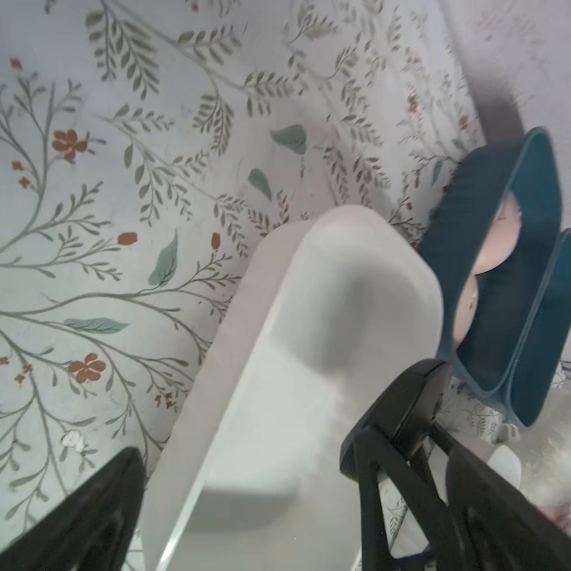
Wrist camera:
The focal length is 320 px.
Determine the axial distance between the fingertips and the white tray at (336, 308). Something like 16.5 cm.
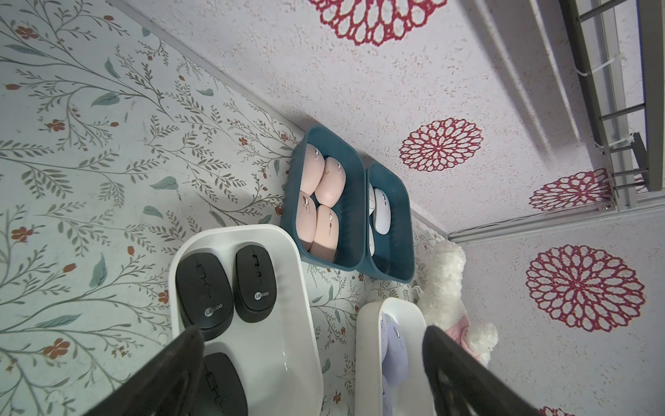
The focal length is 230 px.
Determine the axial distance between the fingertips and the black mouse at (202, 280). Something like 14.9 cm.
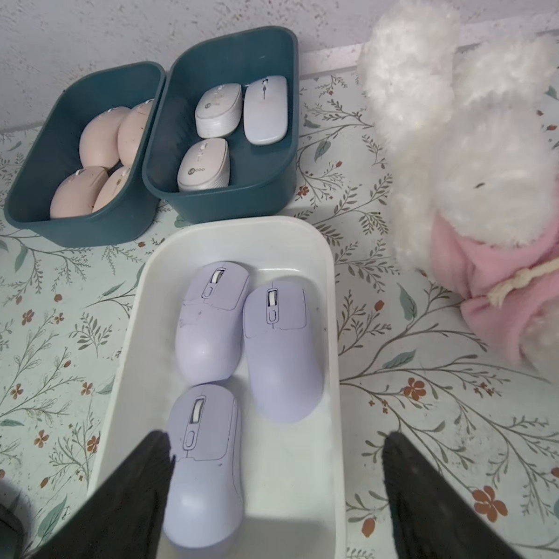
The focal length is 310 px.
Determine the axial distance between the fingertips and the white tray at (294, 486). Something like 8.2 cm.
